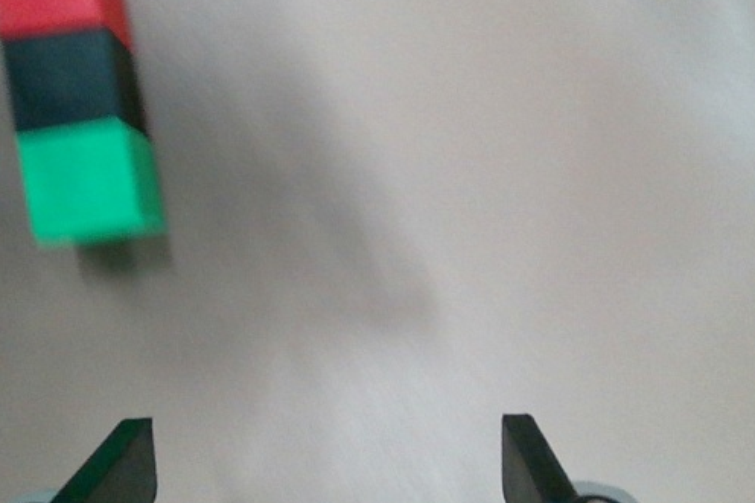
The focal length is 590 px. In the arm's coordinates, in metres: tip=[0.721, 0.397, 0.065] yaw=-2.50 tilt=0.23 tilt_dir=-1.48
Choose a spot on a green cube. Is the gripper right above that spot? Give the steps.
Green cube: at (87, 171)
Spot straight below the gripper: (318, 378)
Error right in the image ≈ -0.074 m
Error up in the image ≈ 0.075 m
Image right, in the arm's axes = (cos(yaw), sin(yaw)) = (cos(-2.50), sin(-2.50)) = (-0.801, -0.598)
Image up, in the arm's axes = (-sin(yaw), cos(yaw)) = (0.598, -0.801)
Move = error right * image right + error up * image up = -0.074 * (-0.801, -0.598) + 0.075 * (0.598, -0.801) = (0.104, -0.016) m
Target = tip + move = (0.721, 0.397) + (0.104, -0.016) = (0.825, 0.381) m
Distance to move = sqrt(0.104^2 + (-0.016)^2) = 0.105 m
Lined up (within 0.02 m)? 0.105 >= 0.02, so no
